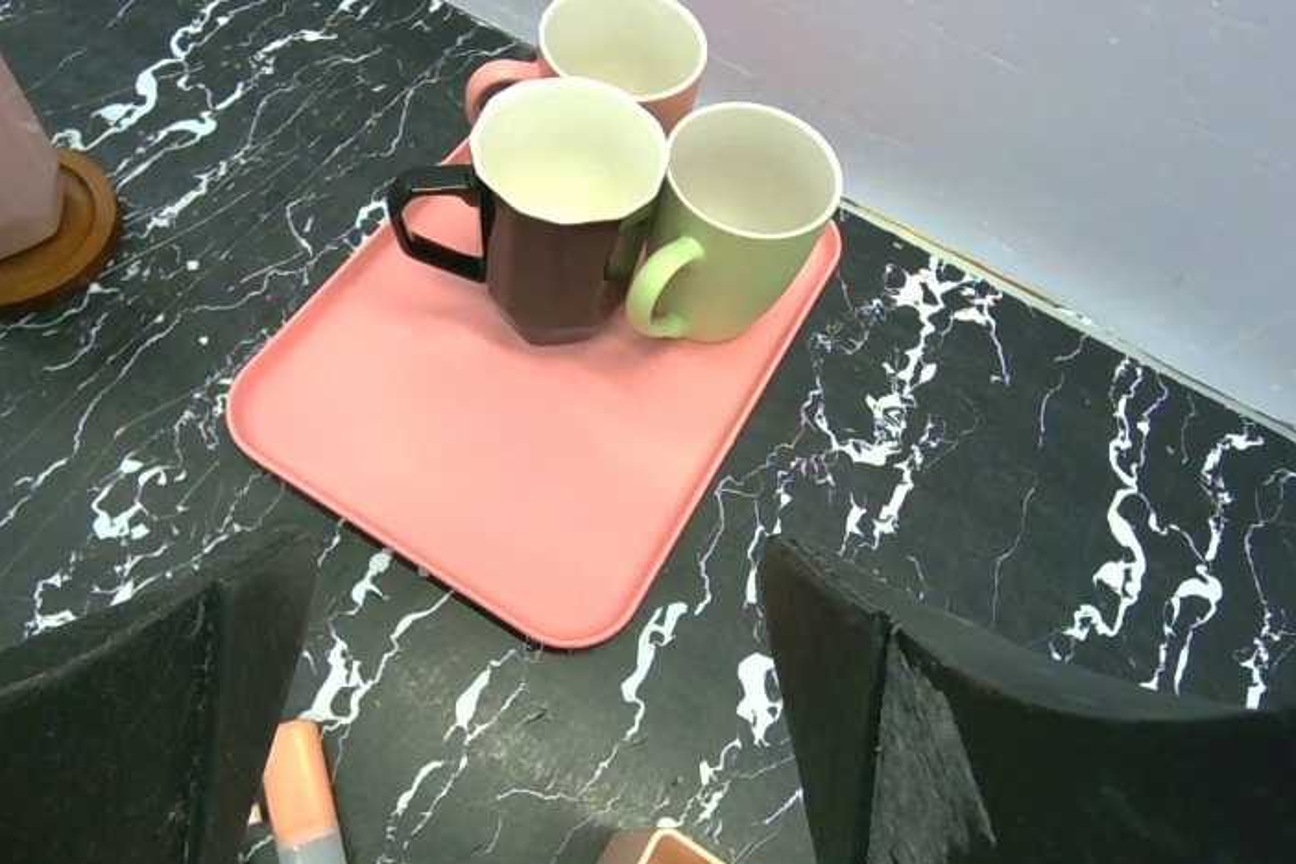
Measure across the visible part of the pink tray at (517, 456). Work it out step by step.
True span ≈ 21.9 cm
Edges: (363, 246), (722, 455)
Apparent span = √((722 − 363)² + (455 − 246)²) = 415 px
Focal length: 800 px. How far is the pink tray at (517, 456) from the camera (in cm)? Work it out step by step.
Distance = focal length × true span ÷ apparent span = 800 × 21.9 ÷ 415 = 42.2 cm
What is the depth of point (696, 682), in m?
0.36
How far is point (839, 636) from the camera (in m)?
0.11
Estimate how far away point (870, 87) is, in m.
0.46
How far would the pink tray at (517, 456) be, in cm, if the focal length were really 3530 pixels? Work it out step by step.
Distance = focal length × true span ÷ apparent span = 3530 × 21.9 ÷ 415 = 186.3 cm
